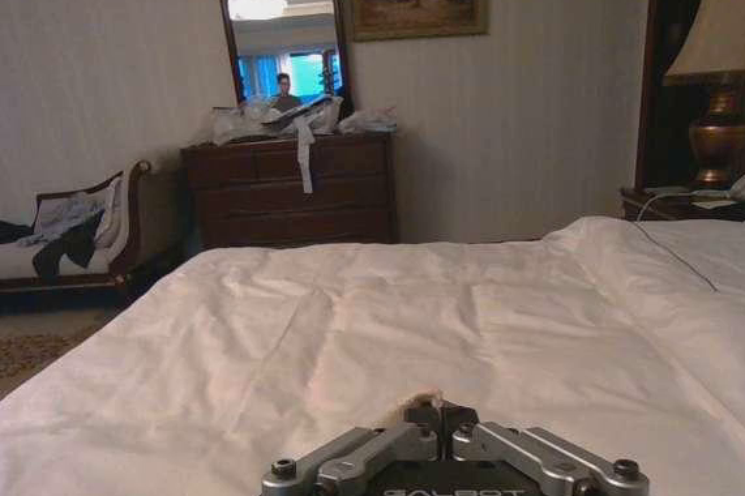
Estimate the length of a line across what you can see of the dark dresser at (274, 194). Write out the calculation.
True size ≈ 114.1 cm
Opposite edges: (195, 199), (393, 187)
Size in the image = √((393 - 195)² + (199 - 187)²) = 198 px
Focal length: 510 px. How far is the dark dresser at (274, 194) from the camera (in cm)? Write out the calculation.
Distance = focal length × true size / size in the image = 510 × 114.1 / 198 = 293.9 cm
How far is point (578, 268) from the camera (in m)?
1.251
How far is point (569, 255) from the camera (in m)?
1.388
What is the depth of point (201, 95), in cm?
319.7
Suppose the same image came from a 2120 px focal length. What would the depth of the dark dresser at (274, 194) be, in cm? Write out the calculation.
Distance = focal length × true size / size in the image = 2120 × 114.1 / 198 = 1221.7 cm
